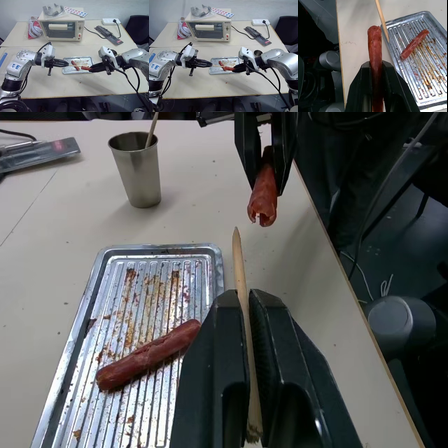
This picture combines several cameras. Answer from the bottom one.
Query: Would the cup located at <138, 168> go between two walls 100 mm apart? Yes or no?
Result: Yes.
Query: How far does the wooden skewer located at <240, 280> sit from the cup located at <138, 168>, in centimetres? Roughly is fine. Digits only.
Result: 30
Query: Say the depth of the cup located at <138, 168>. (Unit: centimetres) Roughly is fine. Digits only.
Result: 35
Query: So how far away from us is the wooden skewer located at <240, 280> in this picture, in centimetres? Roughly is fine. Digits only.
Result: 11
